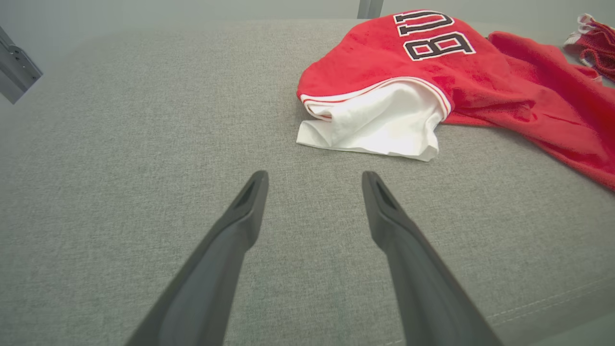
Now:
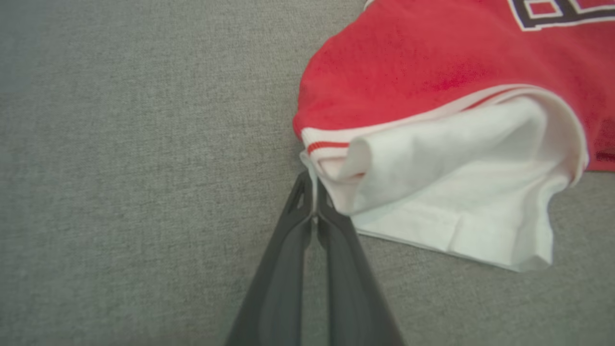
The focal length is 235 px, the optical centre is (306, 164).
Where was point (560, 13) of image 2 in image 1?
[431, 51]
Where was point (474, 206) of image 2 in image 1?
[382, 132]
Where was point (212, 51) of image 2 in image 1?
[254, 74]
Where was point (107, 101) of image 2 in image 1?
[202, 91]
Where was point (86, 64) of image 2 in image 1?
[190, 77]
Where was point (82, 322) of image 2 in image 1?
[188, 170]
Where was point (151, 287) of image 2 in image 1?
[222, 158]
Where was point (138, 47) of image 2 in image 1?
[217, 71]
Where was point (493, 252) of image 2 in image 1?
[394, 153]
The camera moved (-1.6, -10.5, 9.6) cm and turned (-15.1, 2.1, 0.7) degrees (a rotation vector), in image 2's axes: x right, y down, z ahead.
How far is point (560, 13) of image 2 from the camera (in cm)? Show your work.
Same point in image 1: (431, 51)
Lens distortion: too large to triangulate
Estimated depth ≈ 12.4 cm
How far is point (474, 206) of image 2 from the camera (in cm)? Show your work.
Same point in image 1: (382, 132)
Lens distortion: small
Corrected for the turn = (382, 132) rotated by (15.1, -2.1, -0.7) degrees = (377, 65)
Disparity in y = 65 - 206 = -141 px
Pixels from centre = 65 - 164 = -99 px
Depth = (focal length * move down - pixels from centre * move ahead) / disparity = (235 * (-10.5) - (-99) * 9.6) / (-141) = (-2467.5 - (-950.4)) / (-141) = -1517.1 / (-141) = 10.8 cm
